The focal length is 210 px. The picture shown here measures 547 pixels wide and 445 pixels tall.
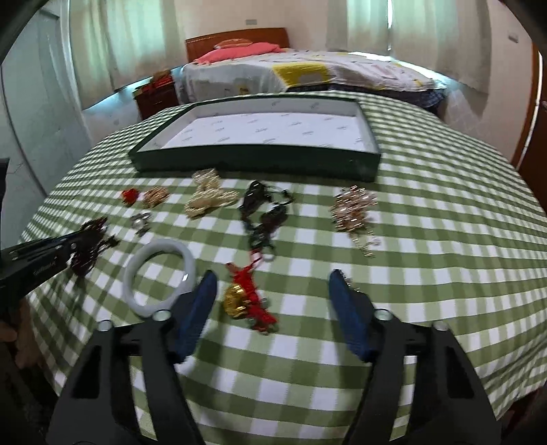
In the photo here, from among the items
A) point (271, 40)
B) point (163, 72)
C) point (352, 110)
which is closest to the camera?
point (352, 110)

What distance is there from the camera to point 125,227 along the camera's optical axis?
190mm

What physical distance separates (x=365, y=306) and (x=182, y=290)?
0.116 meters

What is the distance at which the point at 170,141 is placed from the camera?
0.328m

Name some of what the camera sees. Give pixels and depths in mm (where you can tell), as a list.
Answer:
- white jade bangle (159, 277)
- empty green tray (256, 163): 218 mm
- gold brooch (356, 209): 163 mm

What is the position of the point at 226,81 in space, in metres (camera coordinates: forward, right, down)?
(0.845, -0.229, -0.672)

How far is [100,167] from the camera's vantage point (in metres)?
0.325

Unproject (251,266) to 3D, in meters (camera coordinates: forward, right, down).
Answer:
(0.146, -0.016, 0.032)

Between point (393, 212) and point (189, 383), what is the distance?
8.24 inches

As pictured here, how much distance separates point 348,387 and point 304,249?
4.04 inches

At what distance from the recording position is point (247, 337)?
113mm

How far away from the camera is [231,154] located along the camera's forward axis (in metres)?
0.214

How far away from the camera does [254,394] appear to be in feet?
0.282

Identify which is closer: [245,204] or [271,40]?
[245,204]

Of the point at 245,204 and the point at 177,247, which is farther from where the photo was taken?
the point at 245,204

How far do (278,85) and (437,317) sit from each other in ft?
2.218

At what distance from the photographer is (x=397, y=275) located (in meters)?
0.131

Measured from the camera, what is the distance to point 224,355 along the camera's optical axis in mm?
105
